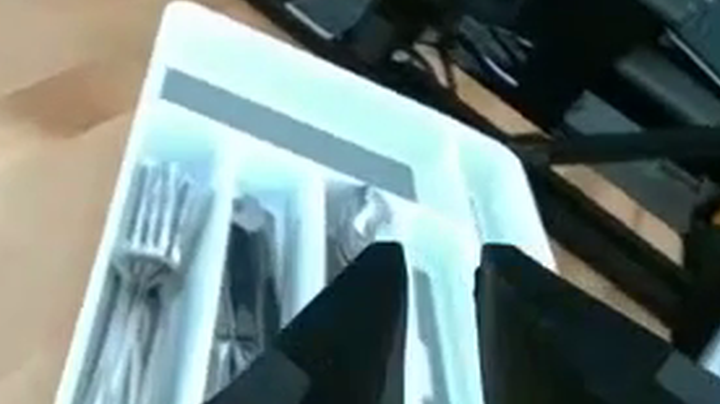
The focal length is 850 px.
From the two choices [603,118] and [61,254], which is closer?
[61,254]

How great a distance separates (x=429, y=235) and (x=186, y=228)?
0.17m

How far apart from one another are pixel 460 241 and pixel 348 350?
50.6cm

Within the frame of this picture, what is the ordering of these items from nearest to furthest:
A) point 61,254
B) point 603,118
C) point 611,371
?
point 611,371, point 61,254, point 603,118

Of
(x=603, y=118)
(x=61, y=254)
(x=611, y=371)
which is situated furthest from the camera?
(x=603, y=118)

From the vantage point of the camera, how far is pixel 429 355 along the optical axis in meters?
0.53

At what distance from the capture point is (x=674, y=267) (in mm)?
755

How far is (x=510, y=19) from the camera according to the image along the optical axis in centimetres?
101.9

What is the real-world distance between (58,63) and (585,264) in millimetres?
450

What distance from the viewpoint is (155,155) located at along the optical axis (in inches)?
20.28

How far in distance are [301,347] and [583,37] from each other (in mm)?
981

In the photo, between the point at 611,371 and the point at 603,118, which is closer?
the point at 611,371

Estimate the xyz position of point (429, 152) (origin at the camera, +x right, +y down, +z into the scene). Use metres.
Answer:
(0.054, -0.040, 0.673)

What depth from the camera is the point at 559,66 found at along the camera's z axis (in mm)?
1026

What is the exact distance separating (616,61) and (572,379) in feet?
3.22

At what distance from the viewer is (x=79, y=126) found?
0.52 meters

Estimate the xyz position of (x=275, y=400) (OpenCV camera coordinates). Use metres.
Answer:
(-0.007, 0.015, 0.066)

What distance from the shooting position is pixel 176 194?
0.48m

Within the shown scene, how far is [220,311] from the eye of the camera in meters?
0.45

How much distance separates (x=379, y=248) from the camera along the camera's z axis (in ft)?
0.34

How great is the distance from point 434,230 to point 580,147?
0.622 feet

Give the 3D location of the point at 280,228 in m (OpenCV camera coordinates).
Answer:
(-0.051, 0.016, 0.535)
